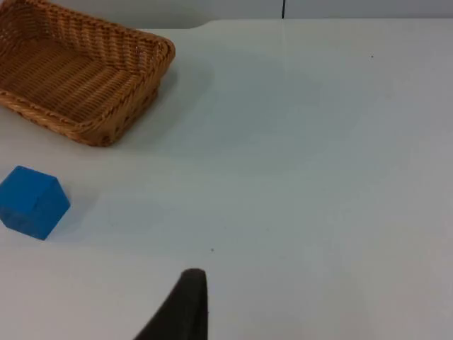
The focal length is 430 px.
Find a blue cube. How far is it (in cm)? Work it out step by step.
Position in the image: (32, 200)
Endpoints: (21, 233), (43, 173)
Size in the image = sqrt((43 - 21)^2 + (233 - 173)^2) = 64 px
True size: about 6.7 cm
Distance = focal length * true size / size in the image = 430 * 6.7 / 64 = 45.0 cm
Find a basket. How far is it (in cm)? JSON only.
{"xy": [134, 105], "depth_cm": 52.6}
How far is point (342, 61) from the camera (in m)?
0.65
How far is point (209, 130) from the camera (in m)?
0.55
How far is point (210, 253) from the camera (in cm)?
43.7
